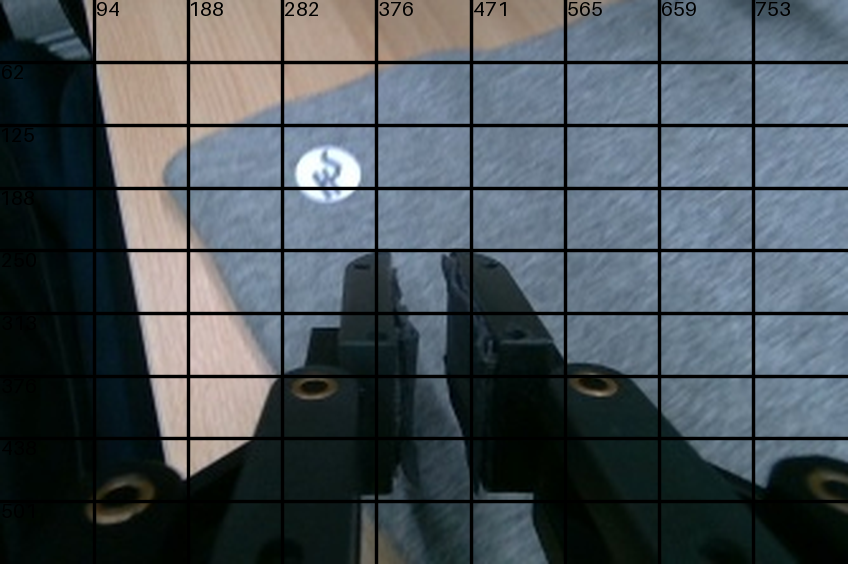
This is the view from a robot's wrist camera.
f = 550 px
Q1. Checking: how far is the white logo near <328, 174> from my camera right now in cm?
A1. 20.4 cm

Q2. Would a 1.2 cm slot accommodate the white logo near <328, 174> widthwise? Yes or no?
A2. no

